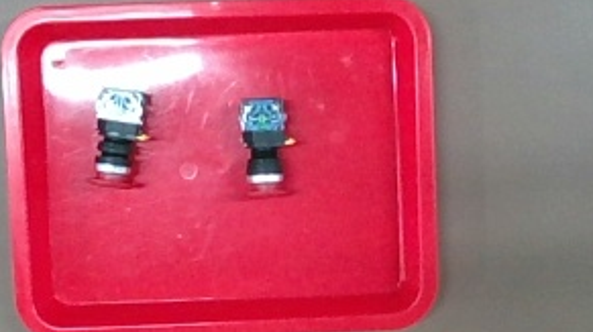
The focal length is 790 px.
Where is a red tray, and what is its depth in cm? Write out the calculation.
Location: (367, 249)
Endpoints: (8, 177), (435, 160)
Size in pixels = √((435 − 8)² + (177 − 160)²) = 427 px
True size ≈ 33.5 cm
Distance from the camera = focal length × true size / size in pixels = 790 × 33.5 / 427 = 62.0 cm
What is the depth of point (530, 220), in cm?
65.7
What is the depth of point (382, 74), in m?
0.644
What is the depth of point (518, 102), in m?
0.651
